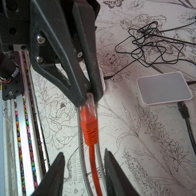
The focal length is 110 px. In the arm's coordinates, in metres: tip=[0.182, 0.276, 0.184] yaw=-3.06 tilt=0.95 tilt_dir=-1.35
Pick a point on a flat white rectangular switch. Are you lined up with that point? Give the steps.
Flat white rectangular switch: pixel (163, 88)
Spot straight below the gripper: (96, 156)
Error right in the image ≈ 0.164 m
Error up in the image ≈ 0.131 m
Image right, in the arm's axes = (cos(yaw), sin(yaw)) = (cos(-3.06), sin(-3.06)) = (-0.997, -0.082)
Image up, in the arm's axes = (-sin(yaw), cos(yaw)) = (0.082, -0.997)
Move = error right × image right + error up × image up = 0.164 × (-0.997, -0.082) + 0.131 × (0.082, -0.997) = (-0.153, -0.144) m
Goal = tip + move = (0.182, 0.276) + (-0.153, -0.144) = (0.029, 0.132) m
Distance to move = √((-0.153)² + (-0.144)²) = 0.210 m
Lined up (within 0.02 m)? 0.210 ≥ 0.02, so no
